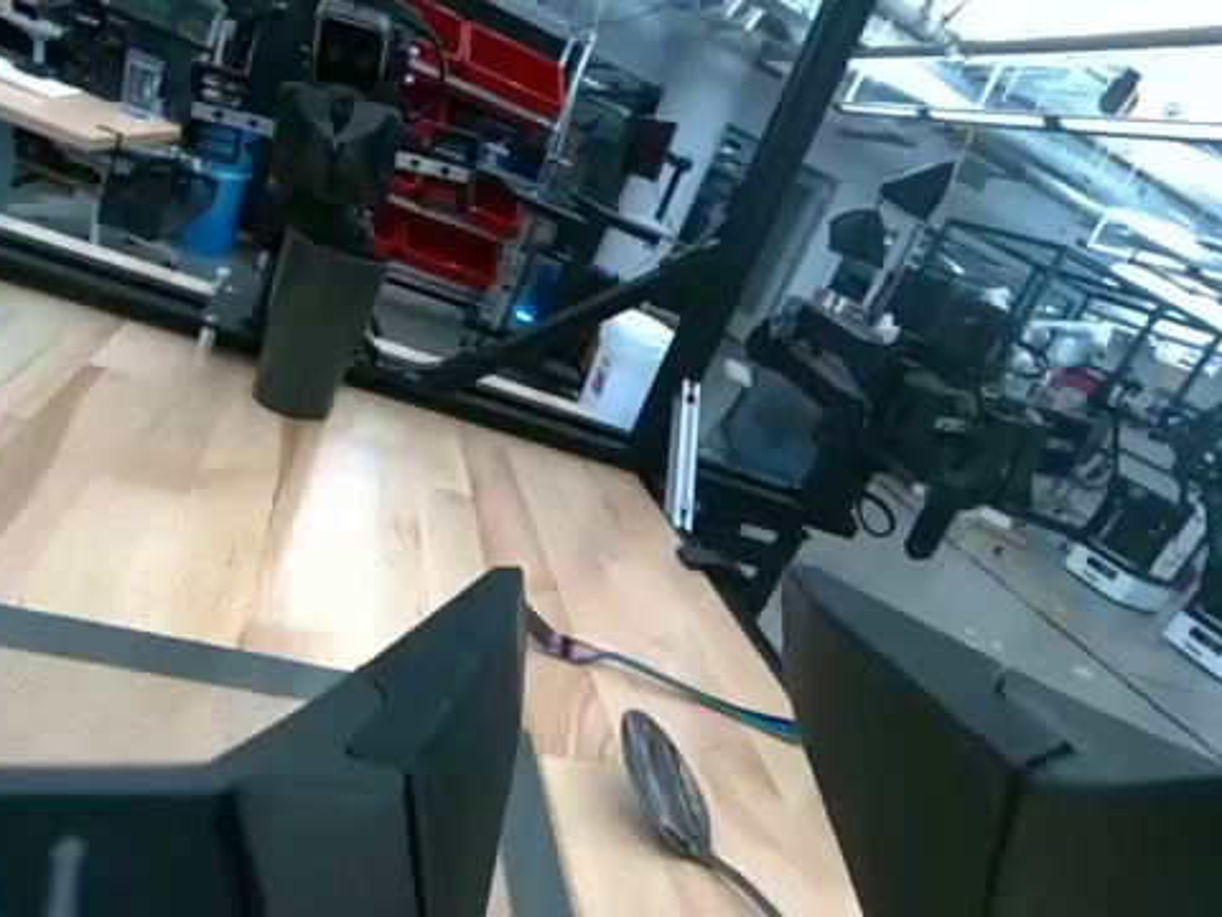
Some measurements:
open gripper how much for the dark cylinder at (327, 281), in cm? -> 6.5 cm.
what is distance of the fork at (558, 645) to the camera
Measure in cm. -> 47.3 cm.
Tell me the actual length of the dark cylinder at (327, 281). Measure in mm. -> 126 mm.
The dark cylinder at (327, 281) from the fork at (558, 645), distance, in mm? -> 312 mm.
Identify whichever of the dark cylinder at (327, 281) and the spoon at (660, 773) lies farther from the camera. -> The dark cylinder.
